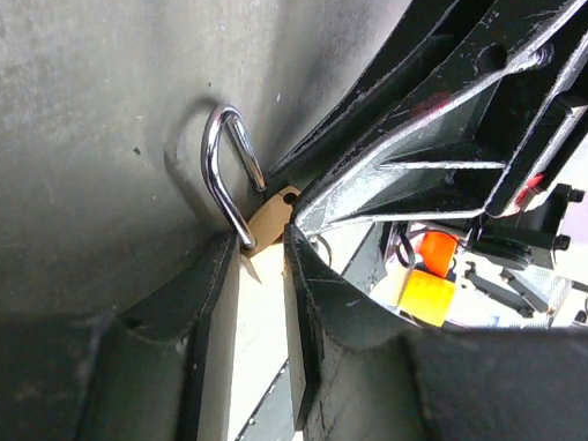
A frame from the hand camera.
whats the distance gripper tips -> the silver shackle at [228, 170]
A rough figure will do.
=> 3 cm.
